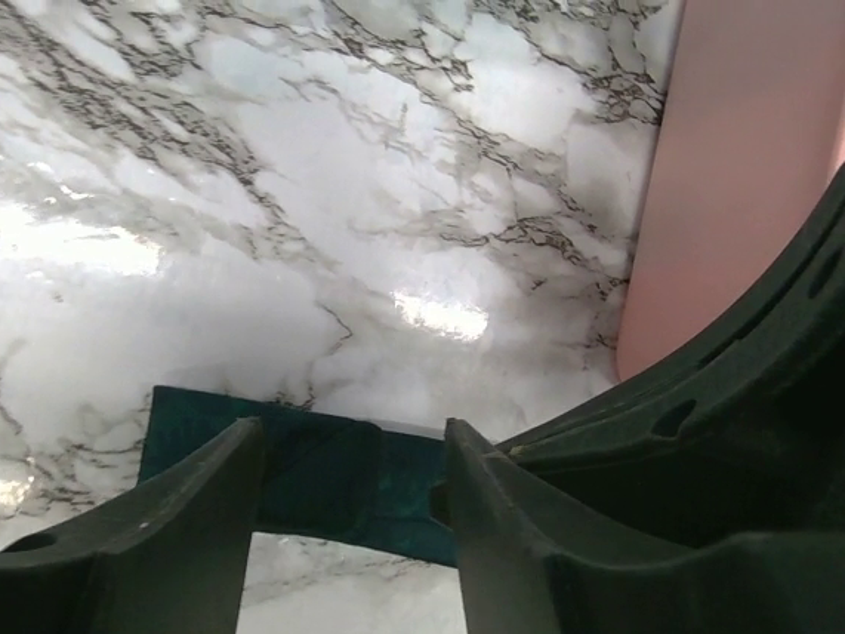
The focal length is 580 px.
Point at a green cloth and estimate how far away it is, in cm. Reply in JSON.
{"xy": [347, 480], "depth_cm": 20.1}
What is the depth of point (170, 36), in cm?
17.5
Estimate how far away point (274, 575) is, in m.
0.204
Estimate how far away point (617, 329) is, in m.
0.255
